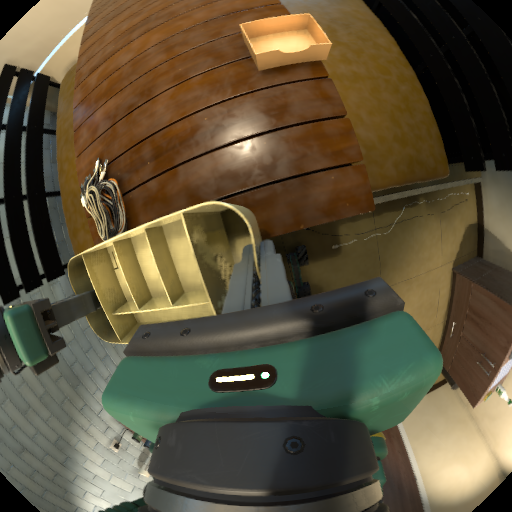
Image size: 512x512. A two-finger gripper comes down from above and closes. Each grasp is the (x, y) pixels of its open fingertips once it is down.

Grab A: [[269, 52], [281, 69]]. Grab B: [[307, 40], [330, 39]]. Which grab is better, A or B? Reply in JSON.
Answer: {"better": "B", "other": "off_balance"}

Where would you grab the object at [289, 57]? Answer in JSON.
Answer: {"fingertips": [[306, 41], [326, 32]]}

